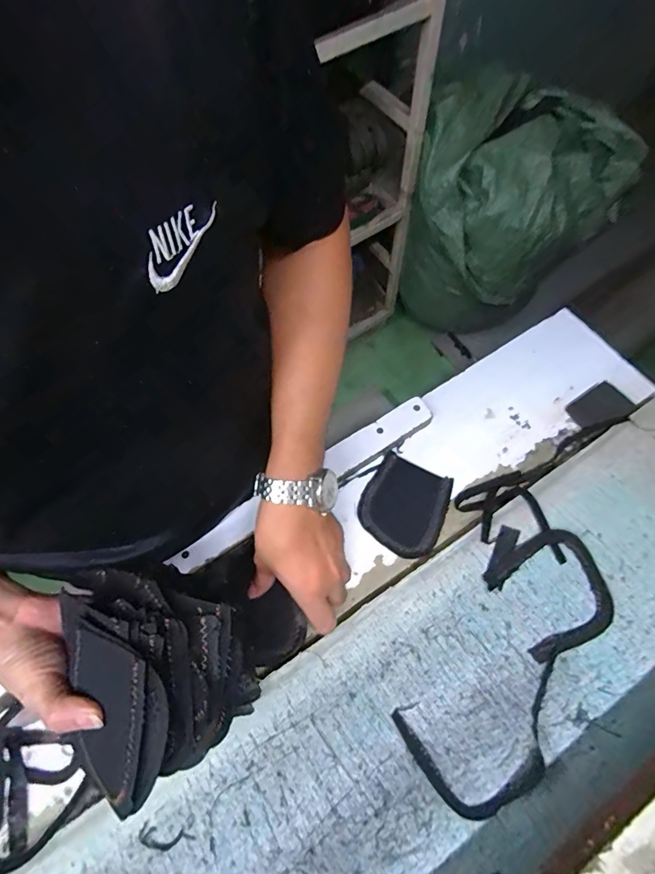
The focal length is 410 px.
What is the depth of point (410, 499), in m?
0.47
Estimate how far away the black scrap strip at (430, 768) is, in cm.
35.2
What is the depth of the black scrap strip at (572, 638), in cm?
39.8
